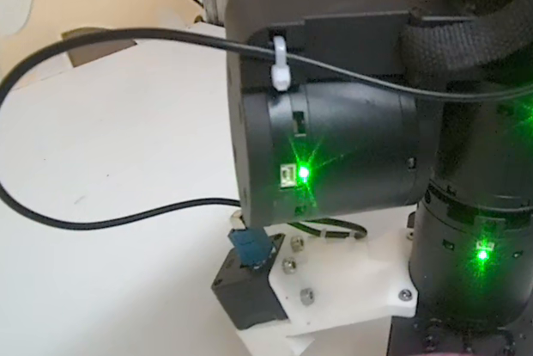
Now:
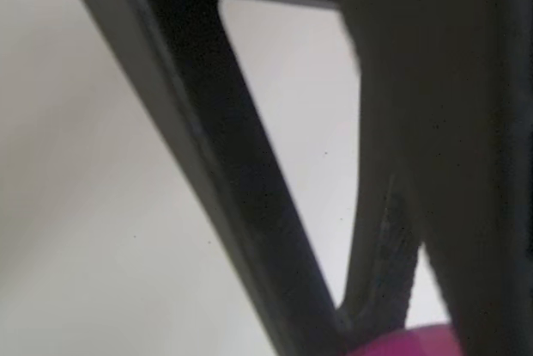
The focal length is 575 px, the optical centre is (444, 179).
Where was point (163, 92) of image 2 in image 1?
moved
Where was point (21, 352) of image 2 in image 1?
out of view
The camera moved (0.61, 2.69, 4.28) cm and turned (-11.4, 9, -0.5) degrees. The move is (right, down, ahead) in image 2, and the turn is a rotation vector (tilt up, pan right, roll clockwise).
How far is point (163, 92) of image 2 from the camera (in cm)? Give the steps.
Match in image 1: it moved, so can't triangulate
Estimated depth: about 6.4 cm
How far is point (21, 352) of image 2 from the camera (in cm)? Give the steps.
Match in image 1: out of view, so can't triangulate
Estimated depth: about 23.1 cm
